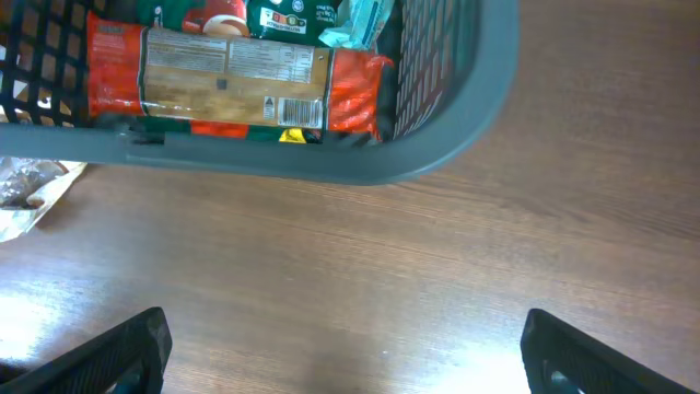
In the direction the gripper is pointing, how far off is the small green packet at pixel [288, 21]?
32.7 cm from the fingertips.
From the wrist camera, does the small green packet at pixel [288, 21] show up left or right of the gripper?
For the small green packet at pixel [288, 21], it's left.
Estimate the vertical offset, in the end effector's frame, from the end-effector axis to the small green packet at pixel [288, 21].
I'd say 8.3 cm up.
